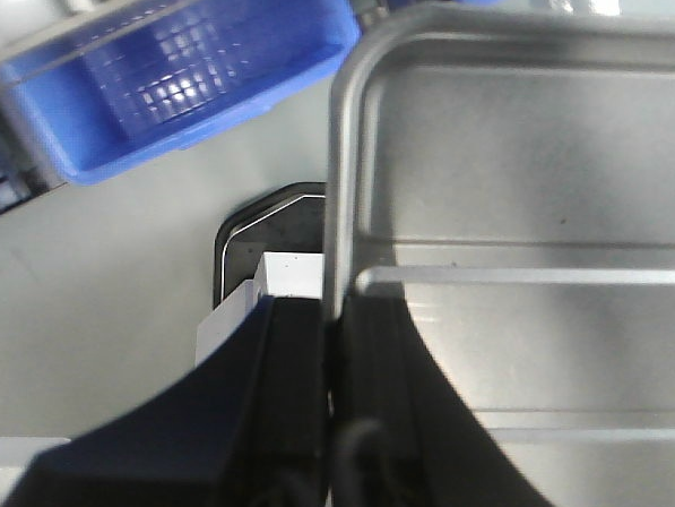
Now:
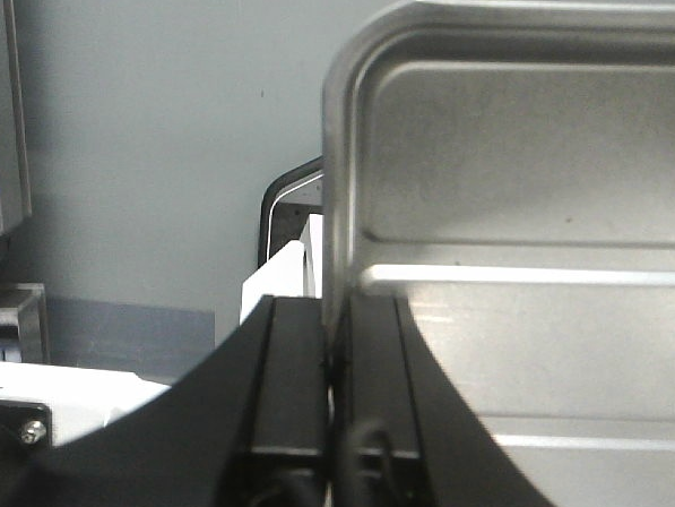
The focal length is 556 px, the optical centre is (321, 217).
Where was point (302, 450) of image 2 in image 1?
on the gripper
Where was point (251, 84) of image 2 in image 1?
hidden
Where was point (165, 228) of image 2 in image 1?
[106, 280]
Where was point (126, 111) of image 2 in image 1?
hidden
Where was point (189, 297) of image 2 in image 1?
[134, 350]
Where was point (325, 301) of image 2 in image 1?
on the gripper
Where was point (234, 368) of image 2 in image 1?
on the gripper
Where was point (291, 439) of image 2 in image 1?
on the gripper
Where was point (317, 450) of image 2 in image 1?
on the gripper
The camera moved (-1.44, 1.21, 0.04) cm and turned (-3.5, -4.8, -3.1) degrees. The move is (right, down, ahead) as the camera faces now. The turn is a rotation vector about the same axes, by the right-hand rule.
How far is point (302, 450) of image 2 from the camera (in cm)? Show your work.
Match in image 1: it moves with the camera, so can't triangulate
Depth by eye ≈ 6.8 cm
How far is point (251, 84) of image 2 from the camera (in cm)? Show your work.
Match in image 1: hidden, so can't triangulate
Depth by eye ≈ 90.3 cm
